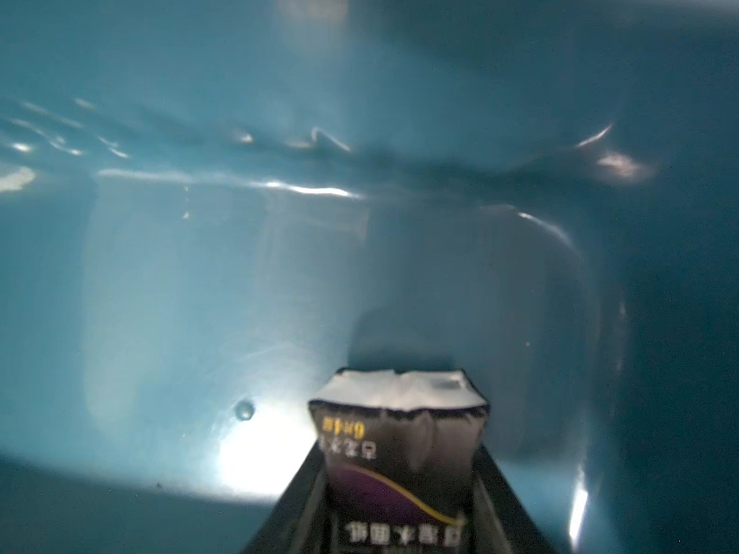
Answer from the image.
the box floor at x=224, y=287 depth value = 10 cm
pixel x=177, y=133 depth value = 9 cm
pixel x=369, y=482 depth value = 7 cm
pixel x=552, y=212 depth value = 9 cm
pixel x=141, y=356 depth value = 10 cm
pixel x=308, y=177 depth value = 9 cm
